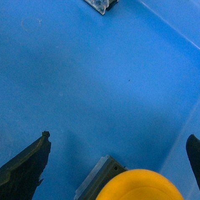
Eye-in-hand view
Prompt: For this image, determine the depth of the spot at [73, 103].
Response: 13.9 cm

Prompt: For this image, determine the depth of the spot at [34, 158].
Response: 8.0 cm

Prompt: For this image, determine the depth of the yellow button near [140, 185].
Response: 6.8 cm

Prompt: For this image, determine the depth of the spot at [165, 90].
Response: 16.1 cm

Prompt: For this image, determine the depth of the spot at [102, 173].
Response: 11.6 cm

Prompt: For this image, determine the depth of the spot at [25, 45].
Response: 14.6 cm

